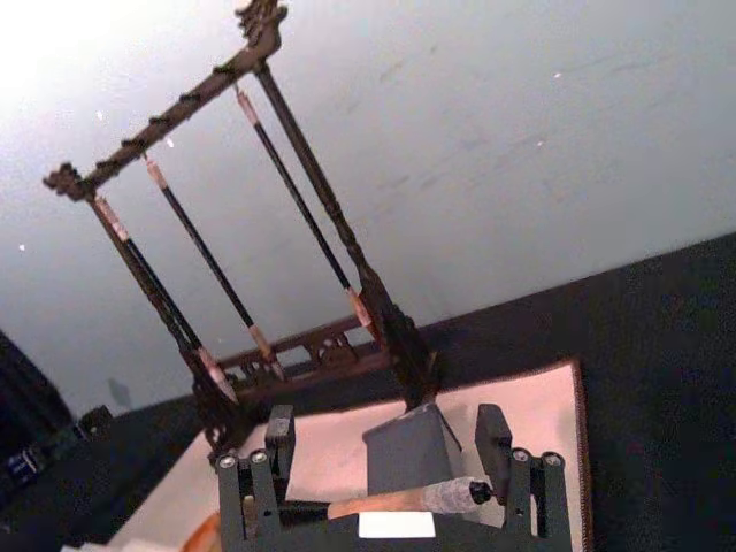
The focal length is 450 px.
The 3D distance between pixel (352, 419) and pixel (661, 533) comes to 0.290 m.
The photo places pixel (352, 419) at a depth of 0.468 m.
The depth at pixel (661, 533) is 0.229 m.
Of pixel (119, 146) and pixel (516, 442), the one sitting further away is pixel (119, 146).
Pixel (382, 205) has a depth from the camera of 0.540 m.
